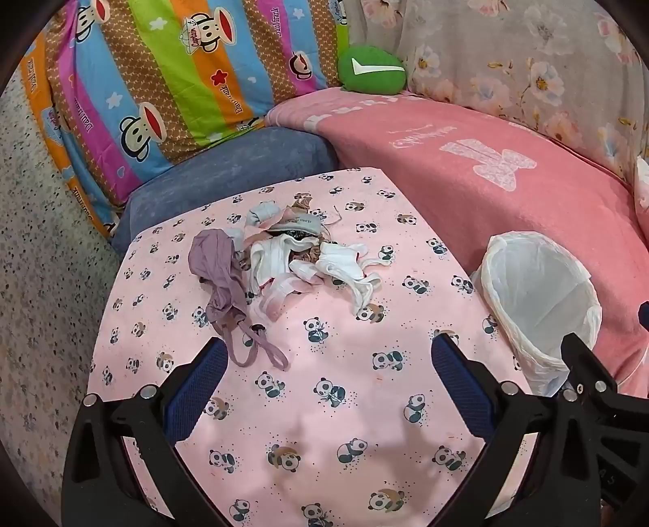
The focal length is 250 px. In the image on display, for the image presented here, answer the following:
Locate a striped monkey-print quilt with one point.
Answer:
[162, 81]

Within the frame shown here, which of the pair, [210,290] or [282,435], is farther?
[210,290]

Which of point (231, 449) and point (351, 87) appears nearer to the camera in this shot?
point (231, 449)

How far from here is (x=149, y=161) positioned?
696mm

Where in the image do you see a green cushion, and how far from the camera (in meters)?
(371,71), 0.932 meters

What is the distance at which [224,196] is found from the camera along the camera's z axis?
2.096ft

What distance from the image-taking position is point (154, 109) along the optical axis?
0.591 meters

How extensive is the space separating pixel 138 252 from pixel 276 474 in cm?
55.0

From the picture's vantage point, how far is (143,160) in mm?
674

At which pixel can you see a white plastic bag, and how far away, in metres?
(540,300), 0.368 metres

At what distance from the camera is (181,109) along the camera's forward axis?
664 millimetres

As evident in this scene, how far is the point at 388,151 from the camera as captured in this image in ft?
1.825

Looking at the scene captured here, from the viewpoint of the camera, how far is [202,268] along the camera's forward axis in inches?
12.13

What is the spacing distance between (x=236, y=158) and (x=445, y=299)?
767 mm

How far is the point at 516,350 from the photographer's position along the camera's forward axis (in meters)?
0.231

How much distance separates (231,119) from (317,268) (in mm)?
880

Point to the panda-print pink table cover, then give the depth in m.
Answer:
(325, 405), 0.235 m

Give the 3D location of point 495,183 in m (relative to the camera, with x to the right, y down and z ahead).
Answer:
(0.332, -0.165, 0.403)

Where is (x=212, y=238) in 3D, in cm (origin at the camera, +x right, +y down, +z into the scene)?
(-16.3, -3.7, 31.6)

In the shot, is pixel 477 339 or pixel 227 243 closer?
pixel 477 339

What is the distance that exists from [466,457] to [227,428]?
0.260 metres
